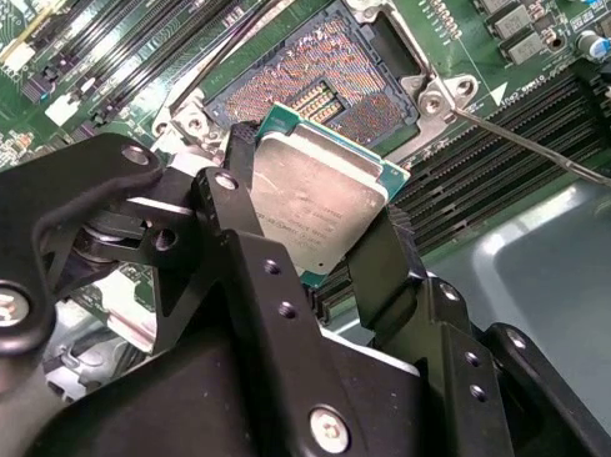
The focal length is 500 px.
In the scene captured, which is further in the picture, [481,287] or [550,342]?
[481,287]

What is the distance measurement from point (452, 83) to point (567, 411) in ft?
0.372

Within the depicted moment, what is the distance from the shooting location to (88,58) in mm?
160

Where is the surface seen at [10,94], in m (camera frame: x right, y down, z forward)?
(-0.106, -0.048, 0.169)

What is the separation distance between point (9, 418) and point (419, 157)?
0.536ft

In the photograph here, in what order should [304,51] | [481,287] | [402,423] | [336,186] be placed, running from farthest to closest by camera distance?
1. [481,287]
2. [304,51]
3. [336,186]
4. [402,423]

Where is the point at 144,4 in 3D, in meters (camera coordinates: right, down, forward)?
(-0.052, -0.072, 0.153)

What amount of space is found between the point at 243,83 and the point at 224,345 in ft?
0.374

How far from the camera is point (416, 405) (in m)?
0.090

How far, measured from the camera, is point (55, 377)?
269mm

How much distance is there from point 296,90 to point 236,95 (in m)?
0.021

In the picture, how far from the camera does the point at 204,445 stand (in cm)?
6.2

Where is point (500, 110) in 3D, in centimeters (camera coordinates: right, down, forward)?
(7.1, -4.3, 18.3)

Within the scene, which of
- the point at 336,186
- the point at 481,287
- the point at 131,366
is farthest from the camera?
the point at 131,366

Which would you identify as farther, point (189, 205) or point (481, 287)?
point (481, 287)

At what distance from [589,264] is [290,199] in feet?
0.376

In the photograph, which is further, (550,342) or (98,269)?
(550,342)

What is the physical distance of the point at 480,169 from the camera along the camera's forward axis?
0.645 feet

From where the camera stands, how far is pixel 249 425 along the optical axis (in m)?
0.068

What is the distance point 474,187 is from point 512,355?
99 millimetres

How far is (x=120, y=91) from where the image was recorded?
16.7 cm

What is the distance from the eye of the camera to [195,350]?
7.5cm

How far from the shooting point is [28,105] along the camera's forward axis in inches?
6.75
